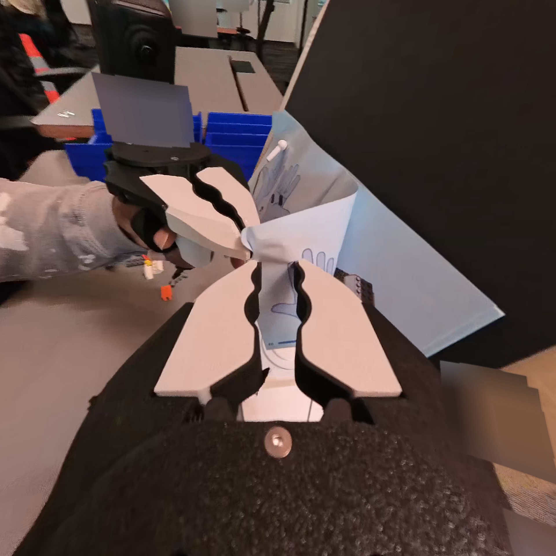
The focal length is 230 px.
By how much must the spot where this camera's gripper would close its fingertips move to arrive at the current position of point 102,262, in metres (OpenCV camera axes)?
(-0.201, -0.009, 0.122)

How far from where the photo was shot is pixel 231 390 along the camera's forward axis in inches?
2.69

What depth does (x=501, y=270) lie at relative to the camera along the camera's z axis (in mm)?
105

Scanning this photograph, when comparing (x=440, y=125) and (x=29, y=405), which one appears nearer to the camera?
(x=440, y=125)

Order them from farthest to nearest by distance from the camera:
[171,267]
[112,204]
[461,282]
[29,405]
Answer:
1. [171,267]
2. [29,405]
3. [112,204]
4. [461,282]

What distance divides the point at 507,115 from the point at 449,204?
0.041 m

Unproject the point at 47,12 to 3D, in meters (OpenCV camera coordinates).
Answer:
(-2.784, -3.218, 2.822)

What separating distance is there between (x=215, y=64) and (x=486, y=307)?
1.641m

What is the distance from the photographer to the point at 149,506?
1.61 inches

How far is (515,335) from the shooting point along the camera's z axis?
0.101m

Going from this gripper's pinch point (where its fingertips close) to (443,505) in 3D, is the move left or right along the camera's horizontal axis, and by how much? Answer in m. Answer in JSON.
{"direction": "right", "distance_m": 0.029}

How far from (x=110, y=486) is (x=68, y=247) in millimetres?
285

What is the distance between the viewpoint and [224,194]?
0.522 ft

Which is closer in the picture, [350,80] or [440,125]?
[440,125]

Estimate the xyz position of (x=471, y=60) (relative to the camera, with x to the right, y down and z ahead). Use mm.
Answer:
(97, -109, 117)

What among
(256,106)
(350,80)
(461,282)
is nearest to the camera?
(461,282)

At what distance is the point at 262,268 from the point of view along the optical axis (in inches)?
5.54

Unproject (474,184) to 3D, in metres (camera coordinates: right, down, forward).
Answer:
(0.096, -0.046, 0.114)

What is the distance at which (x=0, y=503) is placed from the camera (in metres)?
0.237

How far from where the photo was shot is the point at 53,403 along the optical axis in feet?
0.960

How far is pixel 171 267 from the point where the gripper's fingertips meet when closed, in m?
0.358

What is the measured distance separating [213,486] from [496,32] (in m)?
0.204

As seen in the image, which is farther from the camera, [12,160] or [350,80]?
[12,160]

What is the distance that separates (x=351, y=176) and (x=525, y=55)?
0.089 m

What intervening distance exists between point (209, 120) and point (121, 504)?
82.8 cm

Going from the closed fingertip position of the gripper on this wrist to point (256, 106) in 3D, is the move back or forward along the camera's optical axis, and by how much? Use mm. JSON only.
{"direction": "forward", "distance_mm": 715}

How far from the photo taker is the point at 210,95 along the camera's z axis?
35.63 inches
